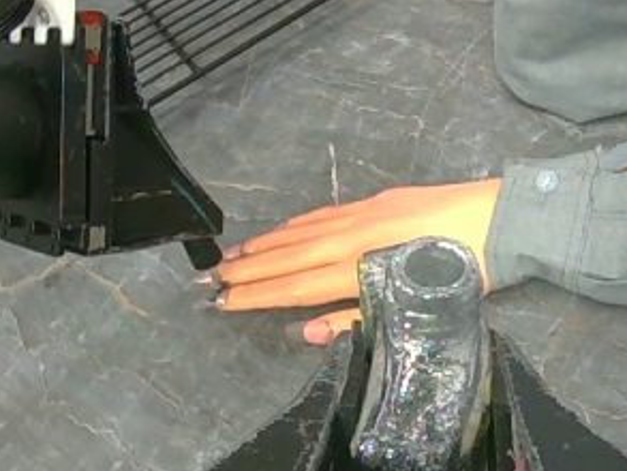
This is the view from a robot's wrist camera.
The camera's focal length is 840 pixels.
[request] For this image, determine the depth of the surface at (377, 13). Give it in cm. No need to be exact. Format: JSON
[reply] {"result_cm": 58}
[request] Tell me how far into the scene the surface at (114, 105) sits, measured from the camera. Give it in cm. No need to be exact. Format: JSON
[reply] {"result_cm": 37}
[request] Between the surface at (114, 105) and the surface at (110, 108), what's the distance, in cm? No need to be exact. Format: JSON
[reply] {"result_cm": 1}
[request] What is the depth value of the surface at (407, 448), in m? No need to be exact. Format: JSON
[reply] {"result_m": 0.09}
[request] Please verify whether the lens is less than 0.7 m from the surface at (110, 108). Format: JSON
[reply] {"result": true}
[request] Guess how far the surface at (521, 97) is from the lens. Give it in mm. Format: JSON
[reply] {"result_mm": 489}
